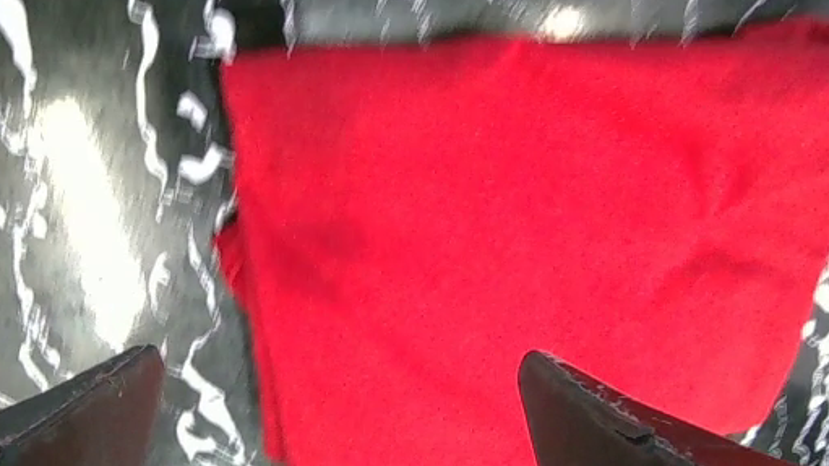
Relative to the gripper, the cloth @ (459, 205) is on the right.
The axial distance from the jaws to the cloth @ (459, 205) is 4.1 inches.
